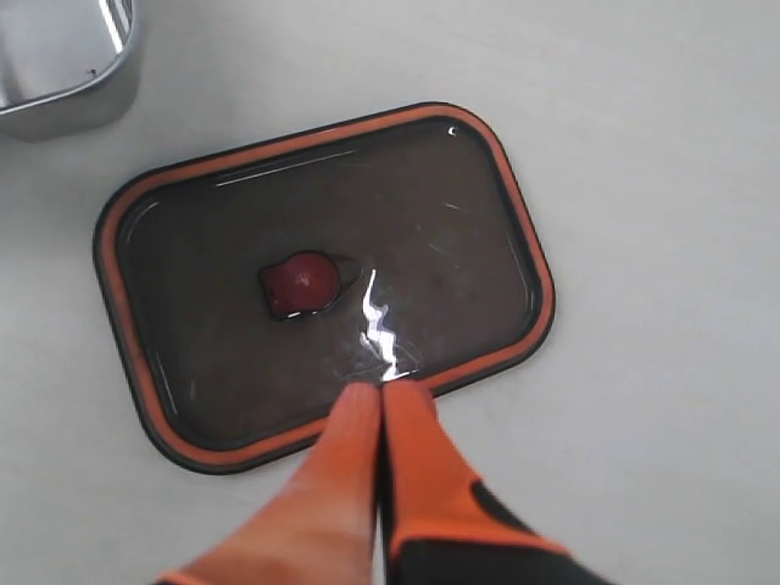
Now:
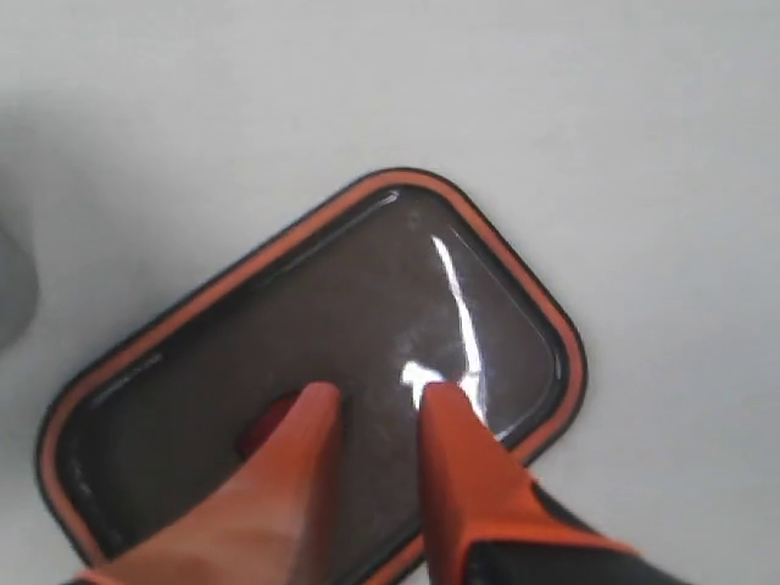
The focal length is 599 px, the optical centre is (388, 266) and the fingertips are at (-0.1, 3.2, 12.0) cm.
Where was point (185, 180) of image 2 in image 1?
[281, 53]
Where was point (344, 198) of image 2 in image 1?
[403, 114]
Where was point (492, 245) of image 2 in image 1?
[511, 194]
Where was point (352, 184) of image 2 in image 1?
[415, 106]
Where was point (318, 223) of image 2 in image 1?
[372, 127]
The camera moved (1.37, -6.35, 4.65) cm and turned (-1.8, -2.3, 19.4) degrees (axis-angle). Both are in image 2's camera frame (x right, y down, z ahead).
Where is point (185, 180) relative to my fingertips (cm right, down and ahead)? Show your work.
In image 1: (281, 53)
Lens distortion: small
With the camera's turn undone = (281, 53) rotated by (1.8, 2.3, -19.4) degrees = (236, 78)
Parallax in y = 78 − 180 = -102 px
Pixels from centre = 78 − 266 = -188 px
Depth = (focal length × move down − pixels from centre × move ahead) ÷ parallax = (599 × (-6.35) − (-188) × 4.65) ÷ (-102) = (-3803.65 − (-874.2)) ÷ (-102) = -2929.45 ÷ (-102) = 28.7 cm
Right of the camera = (x − centre x) × depth ÷ focal length = (185 − 388) × 28.7 ÷ 599 = -9.7 cm
Down from the camera = (y − centre y) × depth ÷ focal length = (180 − 266) × 28.7 ÷ 599 = -4.1 cm
Offset = (right, down, depth) − fingertips = (-9.7, -4.1, 28.7) − (-0.1, 3.2, 12.0) = (-9.6, -7.3, 16.7) cm
If I closed now, would that point be between the fingertips? no
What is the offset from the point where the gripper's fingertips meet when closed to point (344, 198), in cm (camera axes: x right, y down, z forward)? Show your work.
In image 1: (403, 114)
Lens distortion: small
With the camera's turn undone = (403, 114) rotated by (1.8, 2.3, -19.4) degrees = (372, 94)
Parallax in y = 94 − 198 = -104 px
Pixels from centre = 94 − 266 = -172 px
Depth = (focal length × move down − pixels from centre × move ahead) ÷ parallax = (599 × (-6.35) − (-172) × 4.65) ÷ (-104) = (-3803.65 − (-799.8)) ÷ (-104) = -3003.85 ÷ (-104) = 28.9 cm
Right of the camera = (x − centre x) × depth ÷ focal length = (344 − 388) × 28.9 ÷ 599 = -2.1 cm
Down from the camera = (y − centre y) × depth ÷ focal length = (198 − 266) × 28.9 ÷ 599 = -3.3 cm
Offset = (right, down, depth) − fingertips = (-2.1, -3.3, 28.9) − (-0.1, 3.2, 12.0) = (-2.0, -6.5, 16.9) cm
If I closed now, would that point be between the fingertips? no
